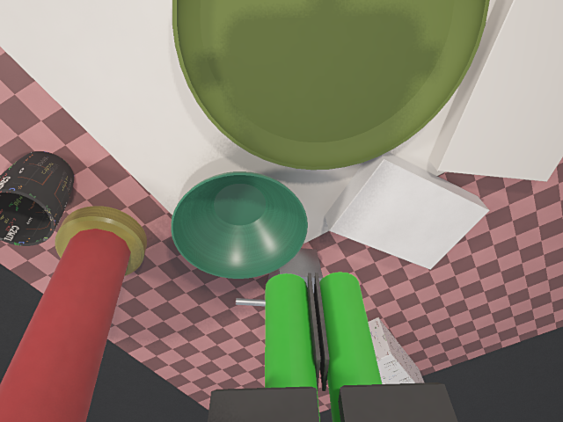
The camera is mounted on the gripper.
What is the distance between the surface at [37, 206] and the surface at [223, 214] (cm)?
17.8 cm

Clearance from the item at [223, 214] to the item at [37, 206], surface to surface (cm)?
9.4 cm

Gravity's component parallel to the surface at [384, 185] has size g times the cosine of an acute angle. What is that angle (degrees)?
90°

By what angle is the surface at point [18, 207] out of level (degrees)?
86°

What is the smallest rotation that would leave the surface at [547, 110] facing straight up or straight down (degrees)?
0°

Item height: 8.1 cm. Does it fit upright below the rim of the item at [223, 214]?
no

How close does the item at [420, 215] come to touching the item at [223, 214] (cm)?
3.4 cm

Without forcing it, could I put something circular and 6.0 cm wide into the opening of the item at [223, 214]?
yes

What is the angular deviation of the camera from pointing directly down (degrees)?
37°

